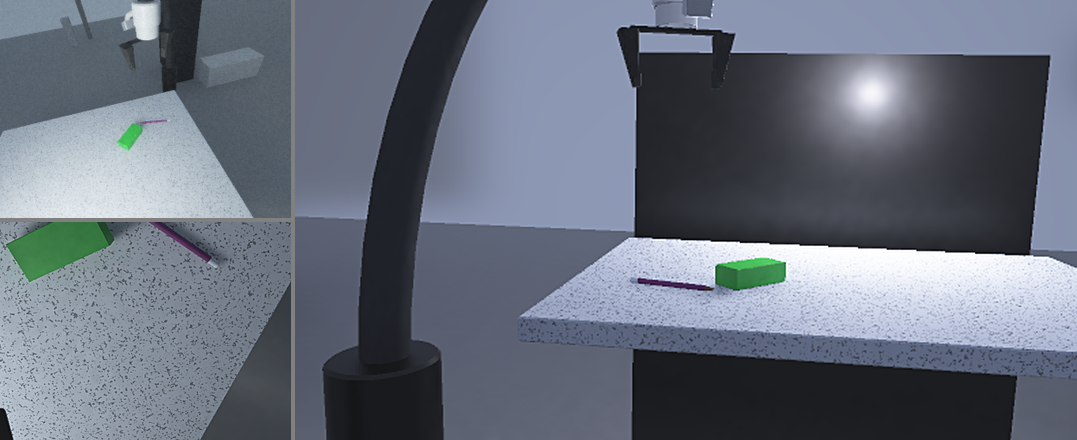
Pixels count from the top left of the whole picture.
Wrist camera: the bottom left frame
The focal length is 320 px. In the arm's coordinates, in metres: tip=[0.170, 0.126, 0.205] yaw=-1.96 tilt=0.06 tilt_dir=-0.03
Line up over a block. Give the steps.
Block: pixel (61, 242)
Going straight down, the gripper lands at: (169, 241)
Gap right in the image ≈ -0.114 m
Gap up in the image ≈ 0.006 m
Image right, in the arm's axes = (cos(yaw), sin(yaw)) = (cos(-1.96), sin(-1.96)) = (-0.379, -0.925)
Image up, in the arm's axes = (-sin(yaw), cos(yaw)) = (0.925, -0.379)
Move = gap right * image right + gap up * image up = -0.114 * (-0.379, -0.925) + 0.006 * (0.925, -0.379) = (0.049, 0.103) m
Goal = tip + move = (0.170, 0.126) + (0.049, 0.103) = (0.219, 0.229) m
Distance to move = sqrt(0.049^2 + 0.103^2) = 0.114 m
Lined up before the move (within 0.02 m)? 0.114 >= 0.02, so no
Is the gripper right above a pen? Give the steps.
Pen: pixel (172, 234)
Going straight down, the gripper lands at: (169, 241)
Gap right in the image ≈ 0.003 m
Gap up in the image ≈ 0.009 m
Image right, in the arm's axes = (cos(yaw), sin(yaw)) = (cos(-1.96), sin(-1.96)) = (-0.379, -0.925)
Image up, in the arm's axes = (-sin(yaw), cos(yaw)) = (0.925, -0.379)
Move = gap right * image right + gap up * image up = 0.003 * (-0.379, -0.925) + 0.009 * (0.925, -0.379) = (0.007, -0.006) m
Goal = tip + move = (0.170, 0.126) + (0.007, -0.006) = (0.177, 0.120) m
Distance to move = sqrt(0.007^2 + (-0.006)^2) = 0.009 m
Lined up (within 0.02 m)? 0.009 < 0.02, so yes
